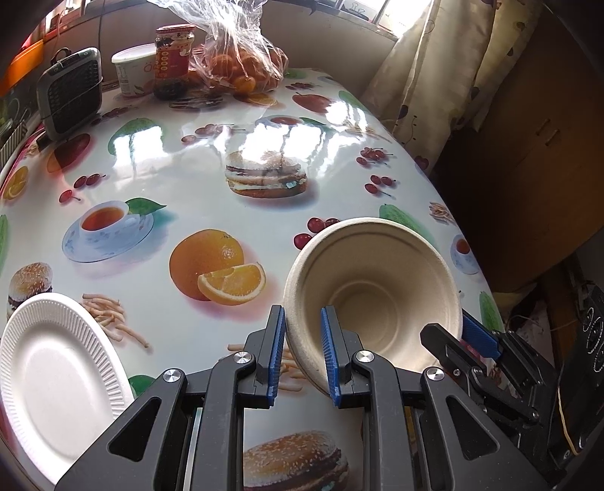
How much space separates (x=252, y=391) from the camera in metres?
0.067

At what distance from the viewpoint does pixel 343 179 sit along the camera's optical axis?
0.286m

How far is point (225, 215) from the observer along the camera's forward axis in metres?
0.209

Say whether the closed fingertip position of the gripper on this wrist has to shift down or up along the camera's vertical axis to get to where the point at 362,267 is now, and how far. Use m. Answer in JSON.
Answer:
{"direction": "up", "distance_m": 0.024}

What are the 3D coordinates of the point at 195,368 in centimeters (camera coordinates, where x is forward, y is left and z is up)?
(14.1, 7.6, -8.3)

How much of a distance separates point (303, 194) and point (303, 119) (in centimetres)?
17.9

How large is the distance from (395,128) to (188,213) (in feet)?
1.761

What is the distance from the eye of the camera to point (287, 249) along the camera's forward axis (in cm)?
21.2

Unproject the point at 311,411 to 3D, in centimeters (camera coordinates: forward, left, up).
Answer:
(14.9, -0.8, -12.2)

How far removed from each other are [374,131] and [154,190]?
1.240ft

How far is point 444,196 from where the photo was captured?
0.865 metres

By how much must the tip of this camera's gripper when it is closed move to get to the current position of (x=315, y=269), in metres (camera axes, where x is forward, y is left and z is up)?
(0.020, -0.010, 0.024)

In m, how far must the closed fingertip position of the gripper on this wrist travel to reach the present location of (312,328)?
0.019

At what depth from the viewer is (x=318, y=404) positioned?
0.154 m

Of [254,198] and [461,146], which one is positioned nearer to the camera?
[254,198]

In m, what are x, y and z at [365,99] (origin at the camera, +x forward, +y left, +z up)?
(0.642, -0.221, 0.521)

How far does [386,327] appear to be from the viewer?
0.565ft

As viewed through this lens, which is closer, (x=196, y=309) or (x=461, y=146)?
(x=196, y=309)

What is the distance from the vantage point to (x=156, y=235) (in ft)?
0.584

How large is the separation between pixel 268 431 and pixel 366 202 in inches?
10.42

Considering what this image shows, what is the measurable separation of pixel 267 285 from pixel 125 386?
0.456ft

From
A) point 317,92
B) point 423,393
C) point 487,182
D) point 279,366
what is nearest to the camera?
point 423,393

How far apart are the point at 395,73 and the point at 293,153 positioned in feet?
1.863

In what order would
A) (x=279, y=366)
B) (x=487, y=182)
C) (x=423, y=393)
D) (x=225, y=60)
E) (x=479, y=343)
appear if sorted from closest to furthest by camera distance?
(x=423, y=393)
(x=279, y=366)
(x=479, y=343)
(x=225, y=60)
(x=487, y=182)

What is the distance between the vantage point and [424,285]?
0.163 meters

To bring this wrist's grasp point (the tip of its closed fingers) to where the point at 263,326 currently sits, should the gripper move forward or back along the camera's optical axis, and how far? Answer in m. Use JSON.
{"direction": "forward", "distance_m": 0.042}
